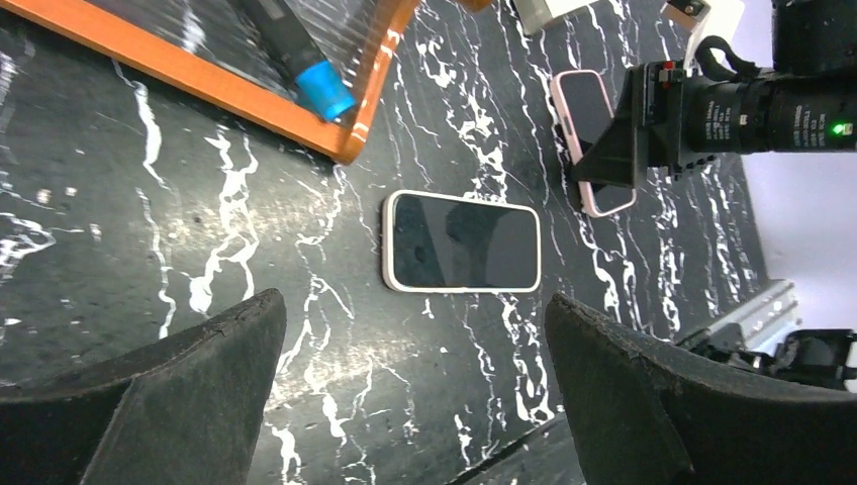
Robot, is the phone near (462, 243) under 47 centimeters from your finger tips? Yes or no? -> Yes.
